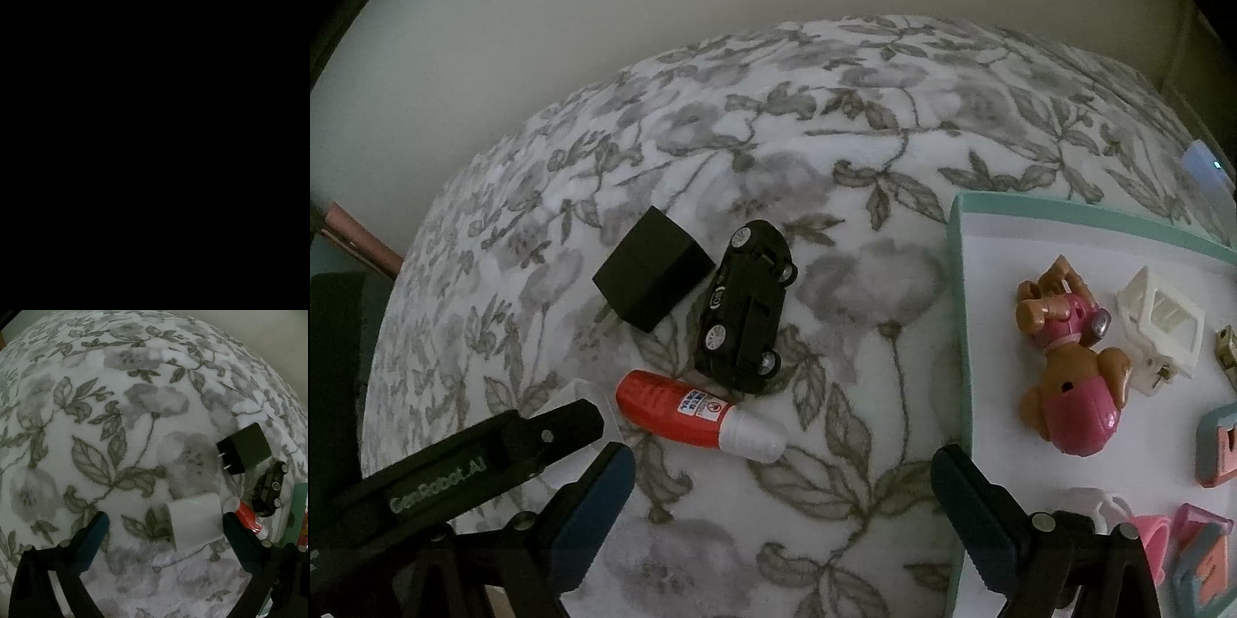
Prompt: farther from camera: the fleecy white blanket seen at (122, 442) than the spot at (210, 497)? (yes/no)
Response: yes

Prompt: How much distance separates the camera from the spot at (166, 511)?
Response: ~12.4 cm

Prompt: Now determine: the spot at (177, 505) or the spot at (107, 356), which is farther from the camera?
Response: the spot at (107, 356)

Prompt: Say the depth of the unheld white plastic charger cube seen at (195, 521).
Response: ~10.4 cm

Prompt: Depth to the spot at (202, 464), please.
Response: ~13.8 cm

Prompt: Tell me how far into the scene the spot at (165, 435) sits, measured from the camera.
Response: ~13.8 cm

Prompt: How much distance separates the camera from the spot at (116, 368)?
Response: ~14.6 cm

